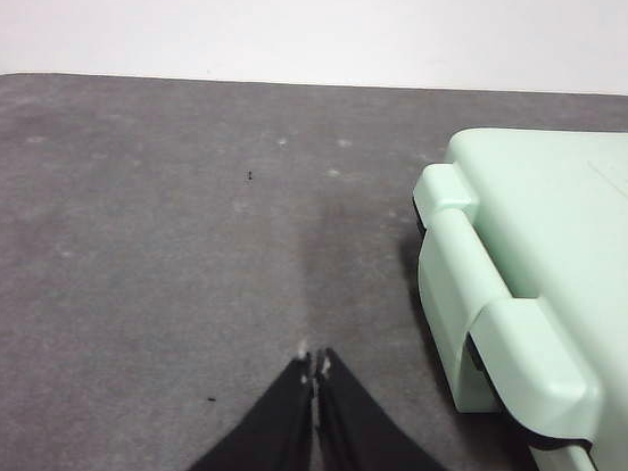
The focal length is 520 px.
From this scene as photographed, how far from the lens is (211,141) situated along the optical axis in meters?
0.514

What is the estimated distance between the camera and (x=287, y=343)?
0.950 ft

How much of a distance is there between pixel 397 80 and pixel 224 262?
1.462 ft

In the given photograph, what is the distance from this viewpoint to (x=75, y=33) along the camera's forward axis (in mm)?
635

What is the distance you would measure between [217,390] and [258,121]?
372 millimetres

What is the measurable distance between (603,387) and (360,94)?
0.551 meters

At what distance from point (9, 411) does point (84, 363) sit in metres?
0.039

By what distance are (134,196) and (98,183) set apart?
38mm

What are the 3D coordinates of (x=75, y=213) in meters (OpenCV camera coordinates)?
(-0.179, -0.017, 0.390)

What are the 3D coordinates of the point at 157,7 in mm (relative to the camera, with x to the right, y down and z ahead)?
(-186, -272, 624)

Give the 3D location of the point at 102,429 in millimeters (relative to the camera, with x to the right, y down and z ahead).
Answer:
(-97, 89, 238)

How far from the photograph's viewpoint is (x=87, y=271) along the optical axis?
33.3 cm

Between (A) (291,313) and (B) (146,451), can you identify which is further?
(A) (291,313)

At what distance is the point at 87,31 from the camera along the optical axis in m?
0.634

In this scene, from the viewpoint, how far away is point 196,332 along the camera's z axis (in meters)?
0.293

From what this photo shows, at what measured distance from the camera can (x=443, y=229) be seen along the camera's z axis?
26.3 centimetres

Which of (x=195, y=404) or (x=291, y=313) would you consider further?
(x=291, y=313)

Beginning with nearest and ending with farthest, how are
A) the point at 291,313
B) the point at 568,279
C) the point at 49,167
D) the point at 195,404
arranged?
the point at 568,279 → the point at 195,404 → the point at 291,313 → the point at 49,167

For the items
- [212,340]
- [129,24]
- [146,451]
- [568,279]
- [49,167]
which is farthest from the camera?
[129,24]

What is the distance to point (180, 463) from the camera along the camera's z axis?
22.6cm

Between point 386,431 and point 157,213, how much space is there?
0.342 meters

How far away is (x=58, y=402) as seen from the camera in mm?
250

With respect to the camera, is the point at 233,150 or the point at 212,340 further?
the point at 233,150
